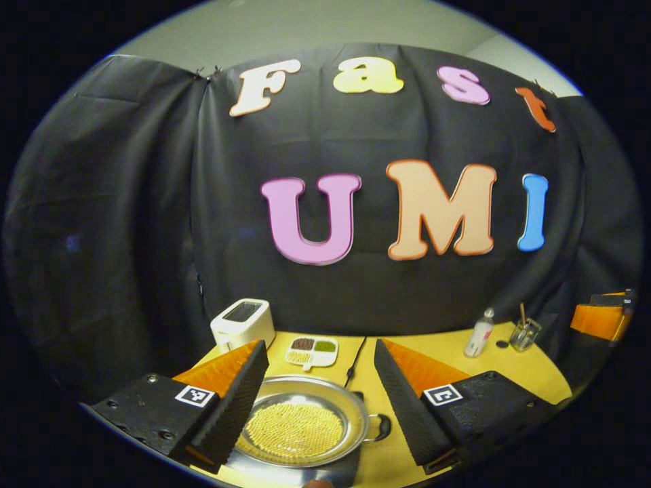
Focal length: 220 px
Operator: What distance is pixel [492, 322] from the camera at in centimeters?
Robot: roughly 44.1 cm
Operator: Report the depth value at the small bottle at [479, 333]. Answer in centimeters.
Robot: roughly 44.8 cm
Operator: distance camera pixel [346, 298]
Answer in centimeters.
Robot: roughly 66.2 cm
